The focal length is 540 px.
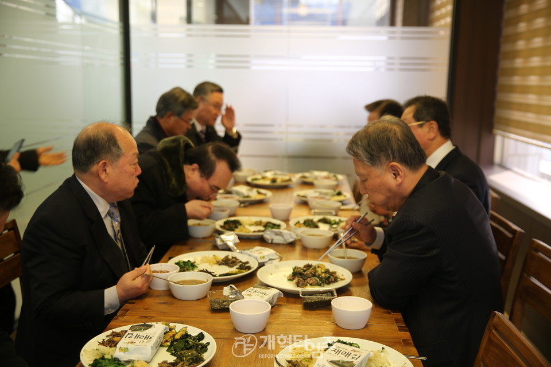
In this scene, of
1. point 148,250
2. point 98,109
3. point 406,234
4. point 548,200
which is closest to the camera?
point 406,234

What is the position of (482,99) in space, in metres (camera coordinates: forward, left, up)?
(4.96, -1.91, 0.77)

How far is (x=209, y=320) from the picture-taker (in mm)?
1689

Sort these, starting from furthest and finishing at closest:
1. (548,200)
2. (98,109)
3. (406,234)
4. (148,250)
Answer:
(98,109) → (548,200) → (148,250) → (406,234)

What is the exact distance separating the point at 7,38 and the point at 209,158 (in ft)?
4.87

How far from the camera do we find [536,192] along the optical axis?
12.7 feet

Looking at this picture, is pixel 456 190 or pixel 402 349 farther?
pixel 456 190

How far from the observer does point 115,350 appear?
4.56ft

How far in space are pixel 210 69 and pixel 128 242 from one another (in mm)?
3256

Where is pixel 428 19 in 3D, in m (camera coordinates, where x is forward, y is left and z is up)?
(5.07, -1.44, 1.55)

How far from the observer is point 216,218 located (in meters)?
2.92

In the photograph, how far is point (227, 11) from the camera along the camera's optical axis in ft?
16.8

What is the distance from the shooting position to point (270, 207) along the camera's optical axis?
120 inches

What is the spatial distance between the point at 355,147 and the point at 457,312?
664 millimetres

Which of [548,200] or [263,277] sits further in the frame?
[548,200]

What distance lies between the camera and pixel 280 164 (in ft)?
17.6

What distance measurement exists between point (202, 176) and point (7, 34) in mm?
1498

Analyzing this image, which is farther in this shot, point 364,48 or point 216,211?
point 364,48

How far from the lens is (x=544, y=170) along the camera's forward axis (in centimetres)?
404

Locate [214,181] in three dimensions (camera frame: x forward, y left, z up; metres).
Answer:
(2.75, 0.31, 0.01)

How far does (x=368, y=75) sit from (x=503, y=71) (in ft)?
3.93

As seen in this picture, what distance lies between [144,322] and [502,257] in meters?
1.77

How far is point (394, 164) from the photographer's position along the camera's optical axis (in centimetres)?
188
